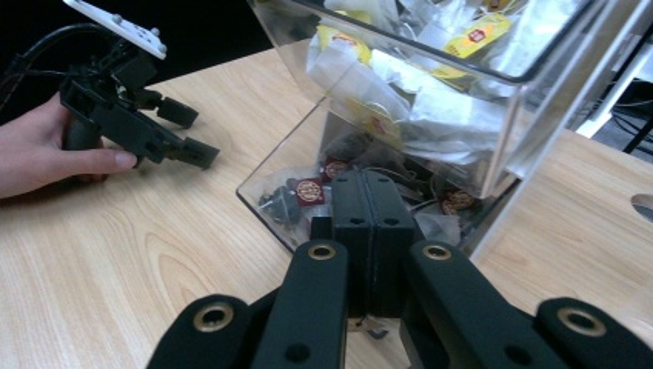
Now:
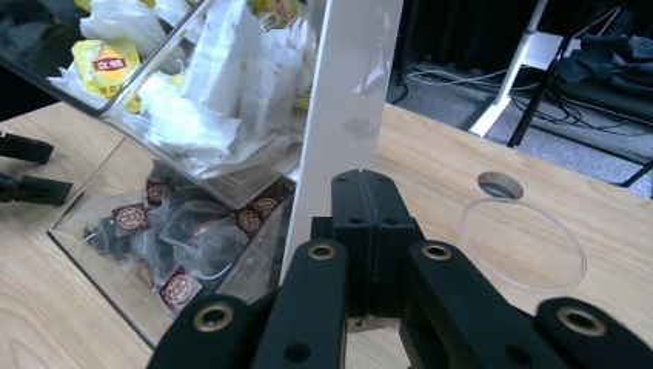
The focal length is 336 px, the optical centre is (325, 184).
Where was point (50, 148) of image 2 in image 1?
[195, 114]
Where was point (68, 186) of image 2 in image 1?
[216, 152]
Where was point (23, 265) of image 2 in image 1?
[182, 219]
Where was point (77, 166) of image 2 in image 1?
[217, 134]
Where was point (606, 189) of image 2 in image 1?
out of view
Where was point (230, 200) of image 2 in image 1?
[477, 189]
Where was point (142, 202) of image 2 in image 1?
[317, 177]
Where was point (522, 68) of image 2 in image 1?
[634, 82]
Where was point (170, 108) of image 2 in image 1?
[439, 86]
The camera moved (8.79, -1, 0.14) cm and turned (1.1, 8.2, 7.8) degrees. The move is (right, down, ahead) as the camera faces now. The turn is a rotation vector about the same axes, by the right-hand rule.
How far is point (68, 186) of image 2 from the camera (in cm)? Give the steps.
Same point in image 1: (216, 152)
Lens distortion: small
With the camera's turn undone = (216, 152) rotated by (-1.1, -8.2, -7.8) degrees = (157, 176)
Shift in x = 157 - 68 = 89 px
Pixels from centre = 157 - 325 = -168 px
Depth = (focal length * move right - pixels from centre * move ahead) / shift = (336 * 8.79 - (-168) * 0.14) / 89 = (2953.44 - (-23.52)) / 89 = 2976.96 / 89 = 33.4 cm
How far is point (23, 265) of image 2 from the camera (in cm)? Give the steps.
Same point in image 1: (182, 219)
Lens distortion: small
With the camera's turn undone = (182, 219) rotated by (-1.1, -8.2, -7.8) degrees = (128, 252)
Shift in x = 128 - 23 = 105 px
Pixels from centre = 128 - 325 = -197 px
Depth = (focal length * move right - pixels from centre * move ahead) / shift = (336 * 8.79 - (-197) * 0.14) / 105 = (2953.44 - (-27.58)) / 105 = 2981.02 / 105 = 28.4 cm
